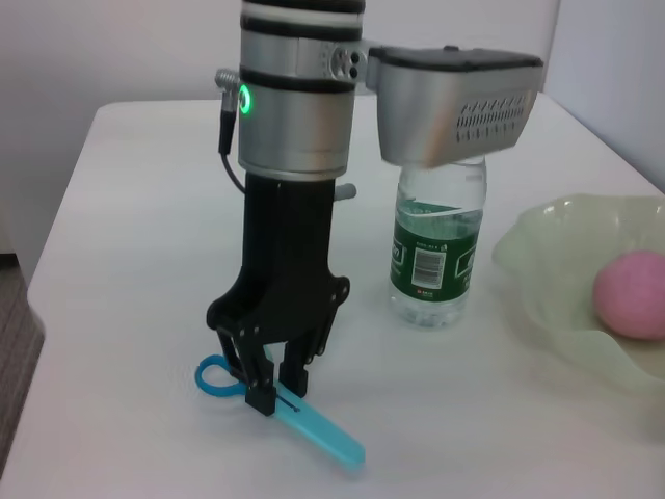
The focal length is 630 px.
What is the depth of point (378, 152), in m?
0.713
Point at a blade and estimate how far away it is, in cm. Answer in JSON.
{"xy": [323, 436], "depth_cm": 37.3}
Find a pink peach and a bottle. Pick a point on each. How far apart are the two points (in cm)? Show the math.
Pink peach: at (631, 295), depth: about 43.3 cm
Bottle: at (437, 256), depth: about 42.5 cm
Gap in the image plane: about 13.5 cm
Depth gap = 43.3 - 42.5 = 0.8 cm
Straight-line distance = sqrt(gap in the image plane^2 + depth gap^2) = sqrt(13.5^2 + 0.8^2) = 13.5 cm
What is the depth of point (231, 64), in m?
0.832
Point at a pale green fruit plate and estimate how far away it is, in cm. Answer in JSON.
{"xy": [560, 280], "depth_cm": 49.9}
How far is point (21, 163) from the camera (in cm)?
85.0
